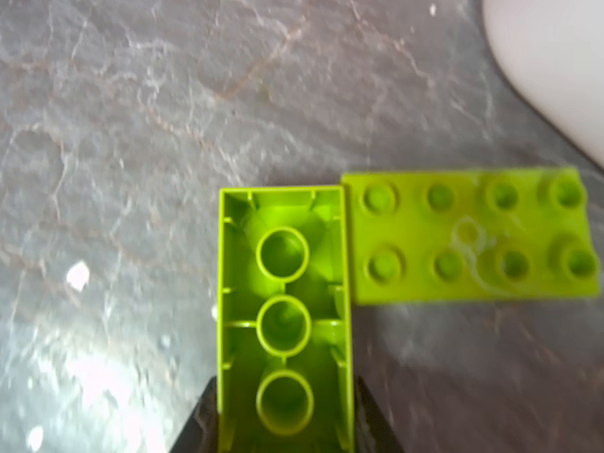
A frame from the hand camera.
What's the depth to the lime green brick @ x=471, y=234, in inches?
approximately 3.5 in
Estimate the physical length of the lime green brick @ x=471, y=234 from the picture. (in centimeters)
approximately 6.1 cm
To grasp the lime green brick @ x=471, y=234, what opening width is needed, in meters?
approximately 0.031 m
